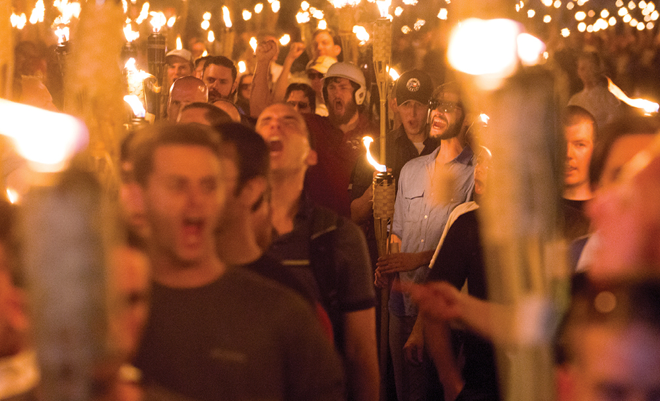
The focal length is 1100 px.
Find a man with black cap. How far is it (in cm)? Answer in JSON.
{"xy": [396, 141], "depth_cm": 470.3}
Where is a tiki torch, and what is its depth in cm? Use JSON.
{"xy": [157, 59], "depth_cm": 448.1}
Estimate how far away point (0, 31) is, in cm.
257.8
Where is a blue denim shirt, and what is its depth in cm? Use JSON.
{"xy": [426, 212], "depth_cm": 411.7}
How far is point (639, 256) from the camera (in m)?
2.336
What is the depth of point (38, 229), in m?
2.288
